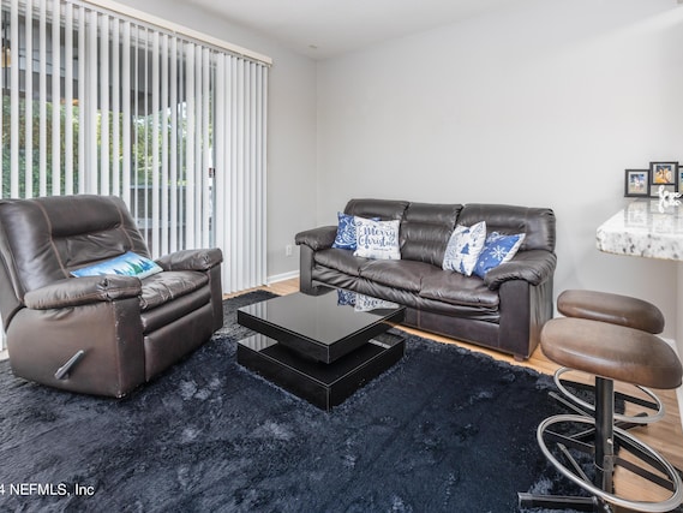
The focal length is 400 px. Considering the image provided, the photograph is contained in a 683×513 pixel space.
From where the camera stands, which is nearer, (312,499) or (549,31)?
(312,499)

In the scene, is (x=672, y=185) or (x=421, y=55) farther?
(x=421, y=55)

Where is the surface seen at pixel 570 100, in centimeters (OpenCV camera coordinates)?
(184, -125, 322)

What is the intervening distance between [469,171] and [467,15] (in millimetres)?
1388

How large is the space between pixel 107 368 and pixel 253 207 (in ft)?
8.48

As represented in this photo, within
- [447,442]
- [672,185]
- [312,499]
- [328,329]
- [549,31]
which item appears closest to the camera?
[312,499]

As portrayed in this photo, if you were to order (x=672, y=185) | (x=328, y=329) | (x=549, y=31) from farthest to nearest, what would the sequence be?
(x=549, y=31) > (x=672, y=185) > (x=328, y=329)

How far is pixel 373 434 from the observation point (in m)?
1.81

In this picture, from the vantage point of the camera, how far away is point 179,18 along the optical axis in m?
3.57

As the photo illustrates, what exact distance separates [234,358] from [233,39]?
318 cm

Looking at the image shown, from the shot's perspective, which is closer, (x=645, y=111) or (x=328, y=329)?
(x=328, y=329)

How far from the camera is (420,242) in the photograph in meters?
3.75

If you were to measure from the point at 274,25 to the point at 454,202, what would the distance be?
2.49 metres

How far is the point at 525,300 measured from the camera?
258cm

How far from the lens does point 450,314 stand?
9.55 ft

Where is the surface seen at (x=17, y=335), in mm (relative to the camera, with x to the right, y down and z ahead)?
(-1714, 419, 2151)

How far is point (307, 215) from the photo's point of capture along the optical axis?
5126 mm

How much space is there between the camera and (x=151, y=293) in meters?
2.25

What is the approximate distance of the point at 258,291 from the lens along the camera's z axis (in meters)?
4.24

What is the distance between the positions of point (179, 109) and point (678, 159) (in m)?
3.96

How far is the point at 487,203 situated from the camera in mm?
3702

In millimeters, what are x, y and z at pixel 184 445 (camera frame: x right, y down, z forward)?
(-671, 805, 1729)

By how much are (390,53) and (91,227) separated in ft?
11.1
